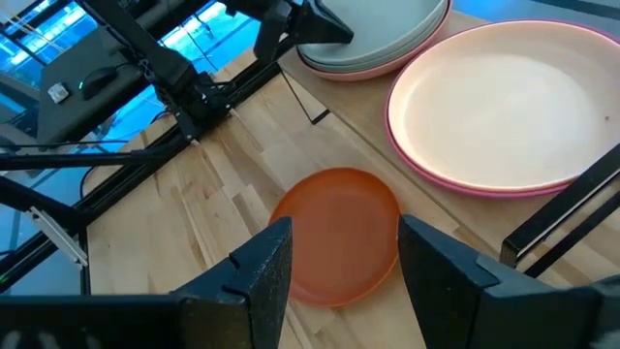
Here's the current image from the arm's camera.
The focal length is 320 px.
- Fingertips to the light pink plate at pixel [502, 111], what's the distance? In millimetres, please. Leave out the unit.
= 234
